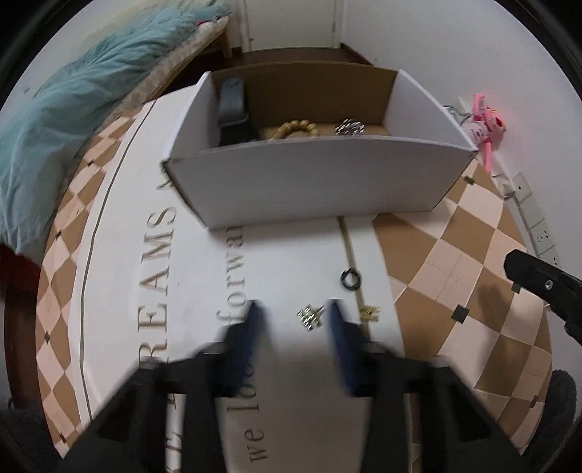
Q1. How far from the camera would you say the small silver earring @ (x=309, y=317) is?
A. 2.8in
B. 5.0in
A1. B. 5.0in

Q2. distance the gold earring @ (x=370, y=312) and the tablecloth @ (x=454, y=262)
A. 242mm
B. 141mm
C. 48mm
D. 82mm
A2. D. 82mm

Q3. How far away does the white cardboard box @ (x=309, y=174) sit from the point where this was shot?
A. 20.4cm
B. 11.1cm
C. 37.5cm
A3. B. 11.1cm

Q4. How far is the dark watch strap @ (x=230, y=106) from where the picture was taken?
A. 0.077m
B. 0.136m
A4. B. 0.136m

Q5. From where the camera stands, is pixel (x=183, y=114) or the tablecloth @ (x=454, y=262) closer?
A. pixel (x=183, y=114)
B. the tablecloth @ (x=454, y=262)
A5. A. pixel (x=183, y=114)

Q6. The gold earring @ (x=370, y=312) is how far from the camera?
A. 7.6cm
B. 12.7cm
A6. B. 12.7cm

